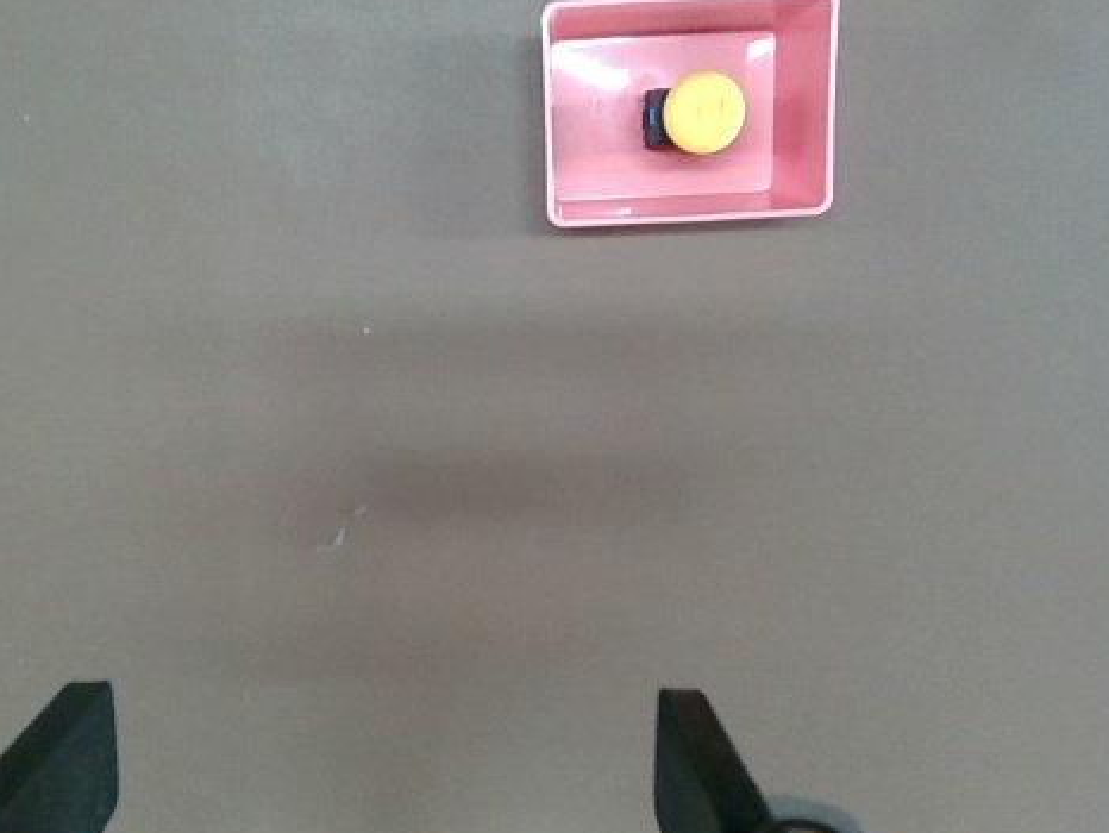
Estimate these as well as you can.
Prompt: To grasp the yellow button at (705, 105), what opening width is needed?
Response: Around 0.039 meters

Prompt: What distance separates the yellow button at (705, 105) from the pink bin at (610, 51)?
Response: Around 0.093 meters

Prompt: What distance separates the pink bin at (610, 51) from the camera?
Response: Around 0.515 meters

